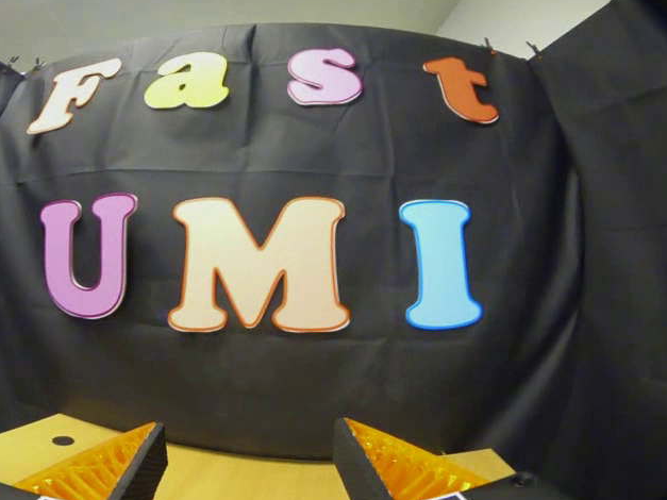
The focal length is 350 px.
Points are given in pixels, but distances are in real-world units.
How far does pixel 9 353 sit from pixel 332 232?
2.982 feet

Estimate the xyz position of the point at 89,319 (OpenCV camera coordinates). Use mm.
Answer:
(-525, 169, 596)

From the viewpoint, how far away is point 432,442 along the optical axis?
67.4 centimetres

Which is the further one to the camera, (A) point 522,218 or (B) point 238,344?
(A) point 522,218

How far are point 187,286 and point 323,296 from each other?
27.7 cm

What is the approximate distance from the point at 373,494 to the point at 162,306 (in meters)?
0.66

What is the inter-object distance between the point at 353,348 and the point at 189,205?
48.3 centimetres

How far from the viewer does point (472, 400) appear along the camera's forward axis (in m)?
0.69

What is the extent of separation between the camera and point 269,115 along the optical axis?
30.73 inches

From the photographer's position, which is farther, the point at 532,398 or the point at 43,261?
the point at 532,398

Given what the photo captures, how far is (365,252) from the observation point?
0.72 m

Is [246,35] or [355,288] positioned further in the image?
[246,35]

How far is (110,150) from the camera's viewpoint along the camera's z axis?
0.69 m

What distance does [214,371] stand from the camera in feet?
2.04

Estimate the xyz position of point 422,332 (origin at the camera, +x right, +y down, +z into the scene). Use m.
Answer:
(0.197, 0.192, 0.697)

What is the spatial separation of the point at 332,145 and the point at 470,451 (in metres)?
0.92

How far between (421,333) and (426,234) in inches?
9.41

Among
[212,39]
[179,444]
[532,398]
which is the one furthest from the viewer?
[212,39]

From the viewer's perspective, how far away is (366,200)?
2.447 ft

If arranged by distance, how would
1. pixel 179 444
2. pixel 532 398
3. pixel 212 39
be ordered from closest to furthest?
pixel 179 444, pixel 532 398, pixel 212 39

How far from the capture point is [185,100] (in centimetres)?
75.6

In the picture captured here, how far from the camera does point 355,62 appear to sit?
842 millimetres

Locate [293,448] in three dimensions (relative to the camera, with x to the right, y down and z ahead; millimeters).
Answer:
(-64, 484, 625)
